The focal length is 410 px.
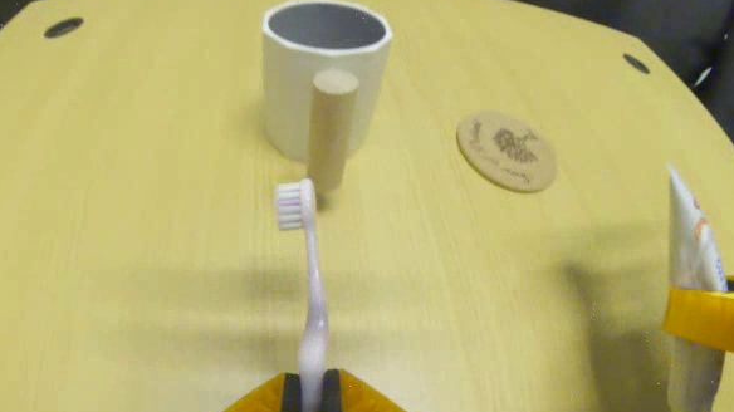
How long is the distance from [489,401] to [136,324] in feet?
0.73

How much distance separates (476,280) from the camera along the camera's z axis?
0.26 metres

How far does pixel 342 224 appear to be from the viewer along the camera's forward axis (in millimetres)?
272

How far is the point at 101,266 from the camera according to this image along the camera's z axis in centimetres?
21.7

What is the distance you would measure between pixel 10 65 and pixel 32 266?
352mm

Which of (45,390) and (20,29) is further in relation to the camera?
(20,29)

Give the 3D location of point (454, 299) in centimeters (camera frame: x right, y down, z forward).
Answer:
(5.8, 6.8, 25.2)

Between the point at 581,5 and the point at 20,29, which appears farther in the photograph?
the point at 581,5

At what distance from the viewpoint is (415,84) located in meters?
0.38

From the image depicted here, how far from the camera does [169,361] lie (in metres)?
0.19

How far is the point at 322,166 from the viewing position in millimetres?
234

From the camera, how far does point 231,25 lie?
0.40 m

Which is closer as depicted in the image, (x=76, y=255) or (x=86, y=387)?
(x=86, y=387)

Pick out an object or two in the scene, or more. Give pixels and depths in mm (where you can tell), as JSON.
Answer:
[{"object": "toothpaste", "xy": [693, 251]}, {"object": "white cup", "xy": [317, 77]}, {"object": "pale toothbrush", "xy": [313, 354], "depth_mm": 135}, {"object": "round cork coaster", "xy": [508, 151], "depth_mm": 341}, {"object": "light wooden table", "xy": [59, 274], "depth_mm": 206}]

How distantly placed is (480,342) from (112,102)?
1.236ft

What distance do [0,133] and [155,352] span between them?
30.2cm

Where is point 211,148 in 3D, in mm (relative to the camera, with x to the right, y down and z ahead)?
(-118, -51, 290)

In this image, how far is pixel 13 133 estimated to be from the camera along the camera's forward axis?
0.27m
